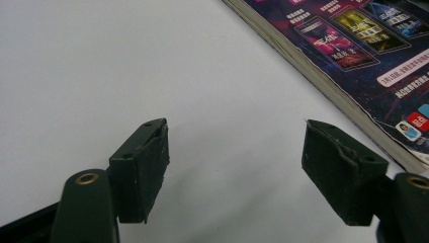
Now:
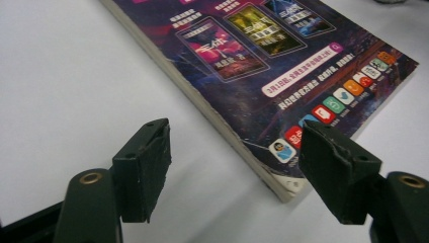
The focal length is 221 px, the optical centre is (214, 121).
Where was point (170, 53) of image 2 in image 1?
[294, 43]
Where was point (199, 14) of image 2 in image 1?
[308, 14]
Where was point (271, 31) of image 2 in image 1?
[375, 31]
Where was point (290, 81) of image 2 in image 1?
[401, 75]
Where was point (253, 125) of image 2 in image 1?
[377, 107]
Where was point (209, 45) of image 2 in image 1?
[323, 39]
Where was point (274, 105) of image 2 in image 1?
[391, 94]
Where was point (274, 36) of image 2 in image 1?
[378, 36]
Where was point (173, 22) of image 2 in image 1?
[290, 19]
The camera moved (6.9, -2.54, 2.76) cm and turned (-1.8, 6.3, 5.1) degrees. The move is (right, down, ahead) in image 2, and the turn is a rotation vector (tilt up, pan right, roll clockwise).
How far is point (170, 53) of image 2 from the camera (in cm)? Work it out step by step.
In image 1: (294, 43)
Lens distortion: small
With the camera's turn undone = (294, 43) rotated by (1.8, -6.3, -5.1) degrees = (261, 32)
Parallax in x = 261 - 170 = 91 px
Pixels from centre = 261 - 214 = 47 px
Depth = (focal length × move right - pixels from centre × move ahead) / parallax = (221 × 6.9 - 47 × 2.76) / 91 = (1524.9 - 129.72) / 91 = 1395.18 / 91 = 15.3 cm
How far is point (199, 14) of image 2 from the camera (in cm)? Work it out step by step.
In image 1: (308, 14)
Lens distortion: small
With the camera's turn undone = (308, 14) rotated by (1.8, -6.3, -5.1) degrees = (272, 3)
Parallax in x = 272 - 199 = 73 px
Pixels from centre = 272 - 214 = 58 px
Depth = (focal length × move right - pixels from centre × move ahead) / parallax = (221 × 6.9 - 58 × 2.76) / 73 = (1524.9 - 160.08) / 73 = 1364.82 / 73 = 18.7 cm
